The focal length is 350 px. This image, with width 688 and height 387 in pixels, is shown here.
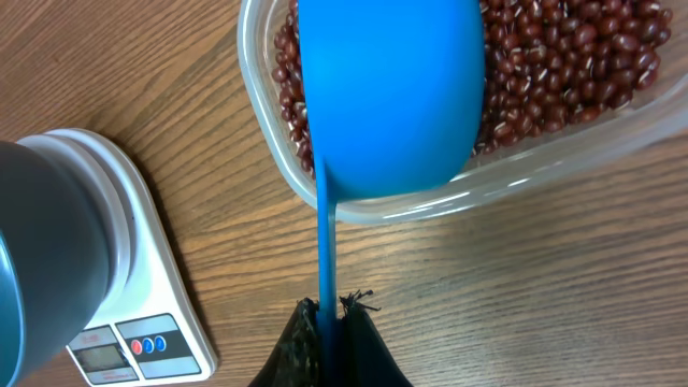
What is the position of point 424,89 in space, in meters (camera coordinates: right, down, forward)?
(0.020, -0.025, 0.086)

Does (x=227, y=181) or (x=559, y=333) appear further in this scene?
(x=227, y=181)

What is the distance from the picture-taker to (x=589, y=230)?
17.3 cm

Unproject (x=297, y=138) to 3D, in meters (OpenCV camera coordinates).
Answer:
(-0.018, -0.022, 0.142)

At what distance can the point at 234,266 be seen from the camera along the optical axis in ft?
0.835

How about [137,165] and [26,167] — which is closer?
[26,167]

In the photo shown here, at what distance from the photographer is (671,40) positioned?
0.494 ft

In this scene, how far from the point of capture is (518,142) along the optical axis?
13.4cm

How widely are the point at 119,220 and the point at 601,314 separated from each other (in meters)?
0.297

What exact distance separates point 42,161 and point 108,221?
5.2 cm

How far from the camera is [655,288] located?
0.168 meters

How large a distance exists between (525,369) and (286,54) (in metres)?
0.208

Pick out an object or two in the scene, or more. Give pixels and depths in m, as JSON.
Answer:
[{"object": "beans", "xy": [559, 65], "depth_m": 0.128}, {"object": "smooth blue plastic scoop", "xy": [387, 98], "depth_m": 0.085}]

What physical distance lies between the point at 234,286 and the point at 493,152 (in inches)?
8.00

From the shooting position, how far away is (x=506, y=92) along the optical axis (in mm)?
135

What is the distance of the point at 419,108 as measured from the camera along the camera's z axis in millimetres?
87

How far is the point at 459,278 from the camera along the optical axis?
0.200 meters

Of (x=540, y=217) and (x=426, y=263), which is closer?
(x=540, y=217)
